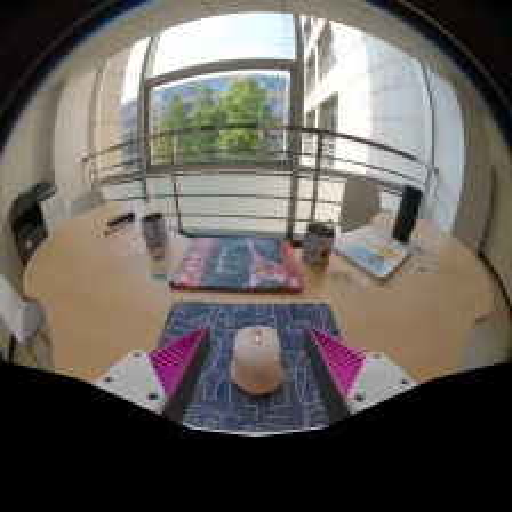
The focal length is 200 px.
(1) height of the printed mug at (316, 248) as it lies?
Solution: 76 millimeters.
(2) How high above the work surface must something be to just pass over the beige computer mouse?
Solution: 46 millimeters.
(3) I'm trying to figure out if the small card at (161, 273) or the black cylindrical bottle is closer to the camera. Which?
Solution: The small card.
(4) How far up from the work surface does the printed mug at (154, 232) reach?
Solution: 79 millimeters.
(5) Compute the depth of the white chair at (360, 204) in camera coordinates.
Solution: 1291 millimeters.
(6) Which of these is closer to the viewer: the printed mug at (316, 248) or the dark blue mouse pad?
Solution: The dark blue mouse pad.
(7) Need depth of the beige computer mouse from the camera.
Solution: 239 millimeters.
